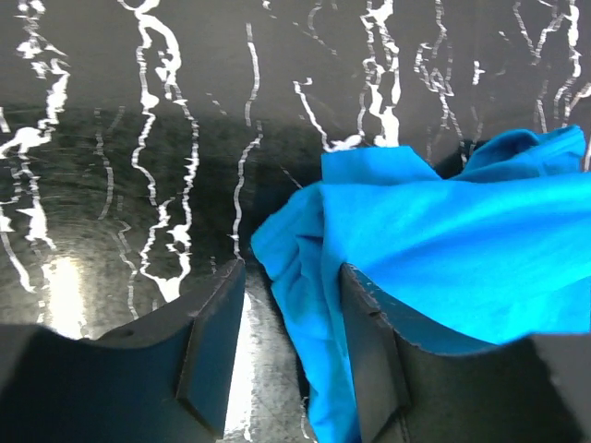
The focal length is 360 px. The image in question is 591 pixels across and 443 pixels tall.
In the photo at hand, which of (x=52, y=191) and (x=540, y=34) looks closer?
(x=52, y=191)

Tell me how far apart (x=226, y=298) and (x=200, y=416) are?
34 mm

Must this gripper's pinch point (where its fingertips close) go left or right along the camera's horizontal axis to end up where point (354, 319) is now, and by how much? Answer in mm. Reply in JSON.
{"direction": "right", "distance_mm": 20}

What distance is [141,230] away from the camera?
0.184m

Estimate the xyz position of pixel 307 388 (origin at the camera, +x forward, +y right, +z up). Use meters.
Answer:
(0.223, 0.007, -0.102)

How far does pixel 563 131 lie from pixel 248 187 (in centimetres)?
19.9

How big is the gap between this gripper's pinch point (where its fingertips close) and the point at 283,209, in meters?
0.040

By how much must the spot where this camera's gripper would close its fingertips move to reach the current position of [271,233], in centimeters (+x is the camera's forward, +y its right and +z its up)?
(3.2, -1.1, 1.5)

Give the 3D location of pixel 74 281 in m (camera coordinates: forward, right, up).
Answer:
(0.175, -0.109, -0.028)

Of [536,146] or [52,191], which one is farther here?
[536,146]

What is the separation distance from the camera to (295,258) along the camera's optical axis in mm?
178

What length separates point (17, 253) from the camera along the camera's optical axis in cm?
16.6

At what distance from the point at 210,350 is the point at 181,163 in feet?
0.399

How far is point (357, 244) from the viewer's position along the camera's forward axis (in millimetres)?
158

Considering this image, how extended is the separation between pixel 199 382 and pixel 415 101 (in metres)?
0.213

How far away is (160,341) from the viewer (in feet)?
0.213

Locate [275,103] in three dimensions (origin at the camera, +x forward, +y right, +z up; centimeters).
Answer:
(20.2, -1.2, 6.8)

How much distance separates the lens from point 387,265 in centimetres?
16.7

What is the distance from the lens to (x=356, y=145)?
8.67 inches

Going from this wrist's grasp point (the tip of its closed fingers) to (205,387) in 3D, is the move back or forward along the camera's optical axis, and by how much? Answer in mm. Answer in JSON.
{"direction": "back", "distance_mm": 61}

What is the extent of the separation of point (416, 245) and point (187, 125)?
13.0 centimetres

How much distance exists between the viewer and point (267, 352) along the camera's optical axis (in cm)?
21.2

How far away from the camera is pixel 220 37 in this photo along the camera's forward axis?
188mm

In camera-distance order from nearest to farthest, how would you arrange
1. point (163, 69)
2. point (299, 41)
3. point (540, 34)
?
1. point (163, 69)
2. point (299, 41)
3. point (540, 34)

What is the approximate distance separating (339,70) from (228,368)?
0.175m

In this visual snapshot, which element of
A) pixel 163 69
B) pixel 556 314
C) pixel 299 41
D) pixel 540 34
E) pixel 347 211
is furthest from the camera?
pixel 540 34

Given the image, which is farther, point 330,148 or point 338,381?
point 330,148
